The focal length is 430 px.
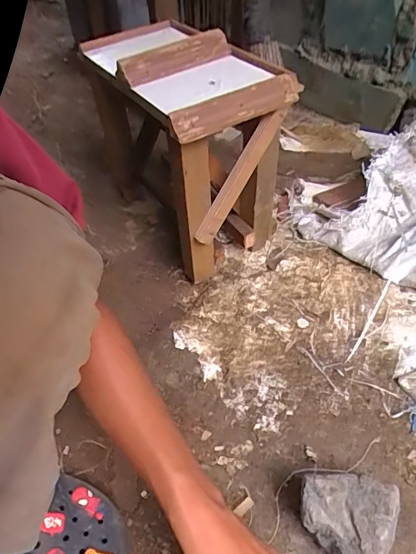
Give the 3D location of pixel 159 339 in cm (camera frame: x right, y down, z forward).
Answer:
(-7.8, 10.0, 68.5)

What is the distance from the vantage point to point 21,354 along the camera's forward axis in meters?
0.196

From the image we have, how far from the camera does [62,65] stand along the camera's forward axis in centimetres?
156.6

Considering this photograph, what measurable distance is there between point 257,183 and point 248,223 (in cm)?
8.3

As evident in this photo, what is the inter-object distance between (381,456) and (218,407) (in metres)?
0.213

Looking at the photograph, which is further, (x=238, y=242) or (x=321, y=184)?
(x=321, y=184)

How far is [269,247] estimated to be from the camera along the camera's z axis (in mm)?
805

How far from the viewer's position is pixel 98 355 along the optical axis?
407 millimetres

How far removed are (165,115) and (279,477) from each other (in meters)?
0.479

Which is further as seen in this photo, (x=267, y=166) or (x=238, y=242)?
(x=238, y=242)

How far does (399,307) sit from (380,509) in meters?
0.349

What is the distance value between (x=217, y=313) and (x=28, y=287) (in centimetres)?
53.0

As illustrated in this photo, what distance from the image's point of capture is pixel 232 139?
1.142 meters

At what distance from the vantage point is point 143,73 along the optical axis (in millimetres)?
632

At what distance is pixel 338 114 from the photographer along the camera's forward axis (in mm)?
1153

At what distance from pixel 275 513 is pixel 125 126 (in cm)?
72.7

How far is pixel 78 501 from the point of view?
0.493 metres

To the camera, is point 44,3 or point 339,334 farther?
point 44,3

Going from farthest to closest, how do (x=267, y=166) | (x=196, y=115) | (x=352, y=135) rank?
(x=352, y=135)
(x=267, y=166)
(x=196, y=115)

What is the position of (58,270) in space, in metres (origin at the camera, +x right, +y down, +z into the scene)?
(-0.072, -0.003, 0.208)

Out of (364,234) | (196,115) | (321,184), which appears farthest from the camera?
(321,184)

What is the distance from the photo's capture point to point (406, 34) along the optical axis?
3.151 ft

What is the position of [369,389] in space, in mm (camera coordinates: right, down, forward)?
(222, 155, 591)
